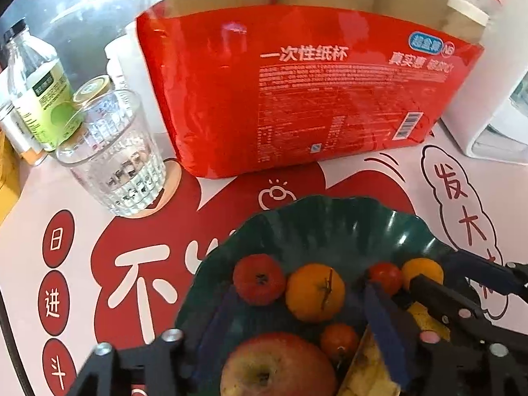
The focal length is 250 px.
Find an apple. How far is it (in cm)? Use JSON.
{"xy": [277, 388], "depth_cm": 10.4}
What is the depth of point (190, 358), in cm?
6.7
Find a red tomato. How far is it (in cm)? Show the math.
Pixel: (259, 278)
Opposite edges: (249, 256), (269, 303)
Apparent size = sqrt((269 - 249)^2 + (303 - 256)^2) = 51 px
Physical size: about 3.3 cm
Distance = focal length * physical size / apparent size = 250 * 3.3 / 51 = 16.2 cm
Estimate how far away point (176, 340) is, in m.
0.071
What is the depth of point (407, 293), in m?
0.176
